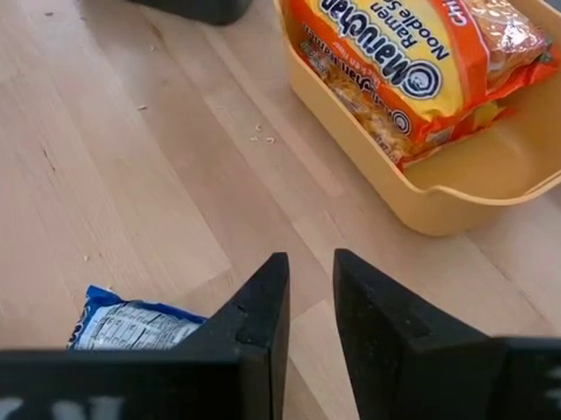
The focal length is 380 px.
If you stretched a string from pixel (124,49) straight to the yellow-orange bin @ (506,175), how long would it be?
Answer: 32.3 centimeters
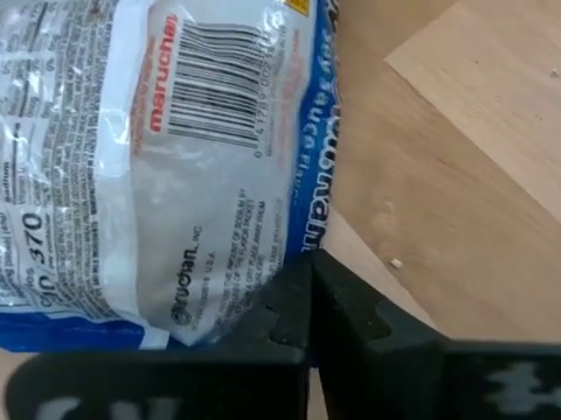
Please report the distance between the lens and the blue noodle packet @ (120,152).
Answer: 8.4 centimeters
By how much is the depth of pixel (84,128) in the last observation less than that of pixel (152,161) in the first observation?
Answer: 19.1 centimeters
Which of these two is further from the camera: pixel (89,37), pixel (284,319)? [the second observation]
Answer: pixel (89,37)
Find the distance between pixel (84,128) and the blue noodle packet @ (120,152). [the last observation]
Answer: 1.0 centimeters
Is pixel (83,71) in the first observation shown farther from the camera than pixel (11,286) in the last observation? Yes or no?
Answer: yes
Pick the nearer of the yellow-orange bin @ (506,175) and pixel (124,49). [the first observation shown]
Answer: the yellow-orange bin @ (506,175)
